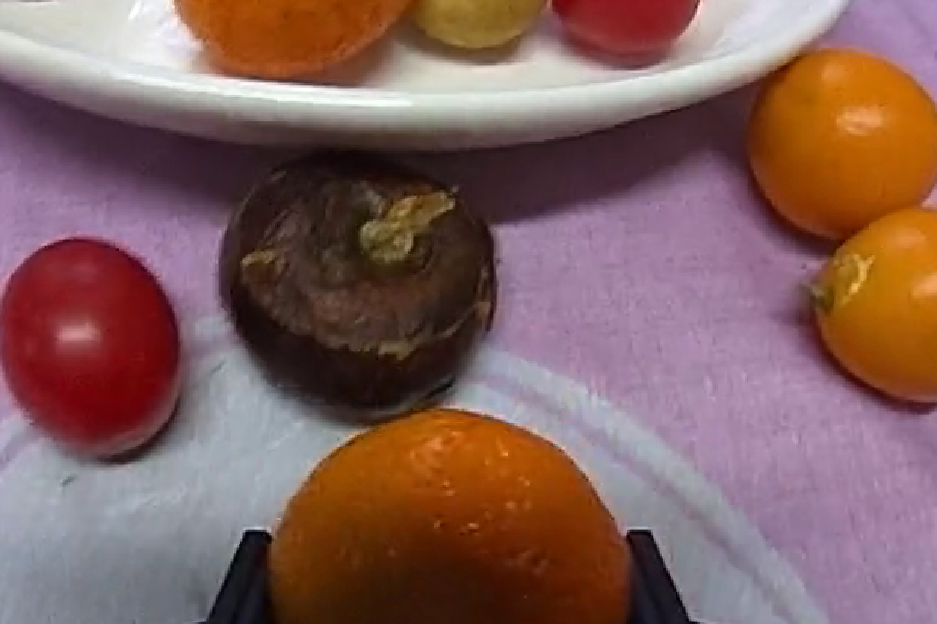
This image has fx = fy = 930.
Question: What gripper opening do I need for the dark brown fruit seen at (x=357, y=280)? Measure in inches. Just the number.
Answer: 1.6

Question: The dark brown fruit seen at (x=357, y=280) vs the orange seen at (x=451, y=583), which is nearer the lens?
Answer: orange

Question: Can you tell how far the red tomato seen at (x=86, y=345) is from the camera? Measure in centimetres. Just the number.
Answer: 11.7

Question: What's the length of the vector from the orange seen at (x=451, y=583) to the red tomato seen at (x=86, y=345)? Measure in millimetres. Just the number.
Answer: 58

